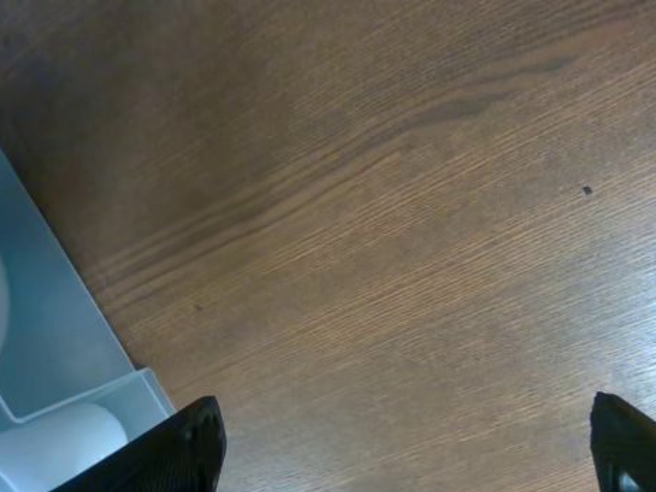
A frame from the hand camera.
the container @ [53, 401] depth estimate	34.1 cm
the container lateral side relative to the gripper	left
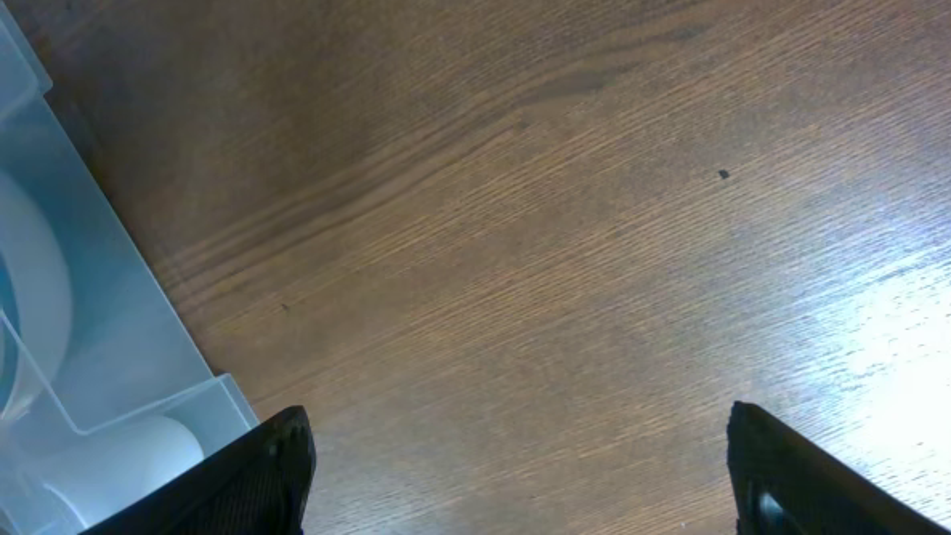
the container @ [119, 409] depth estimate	34.2 cm
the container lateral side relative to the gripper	left
